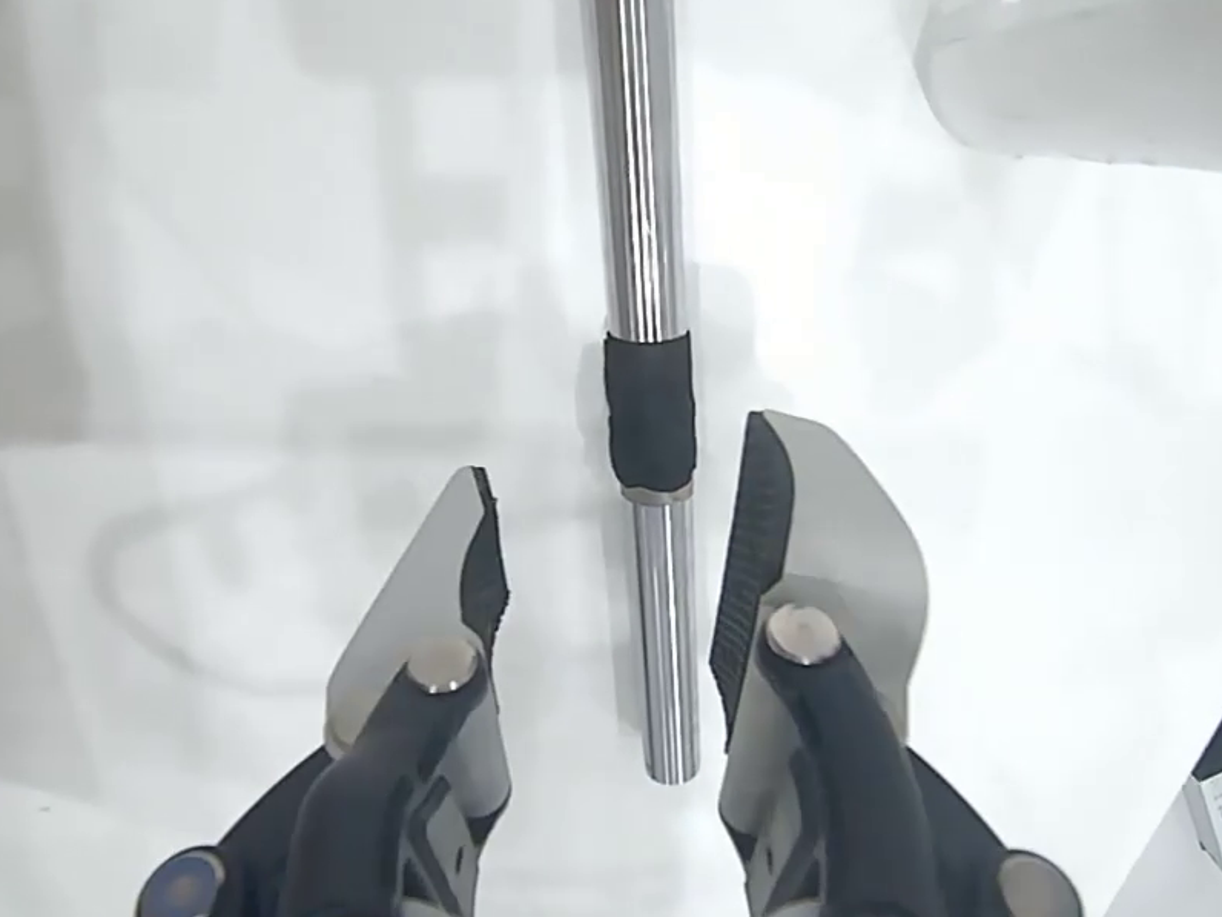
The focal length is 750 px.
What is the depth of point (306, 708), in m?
0.21
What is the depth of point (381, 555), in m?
0.19
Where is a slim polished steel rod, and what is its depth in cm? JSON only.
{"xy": [628, 13], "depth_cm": 13.4}
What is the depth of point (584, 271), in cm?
16.1
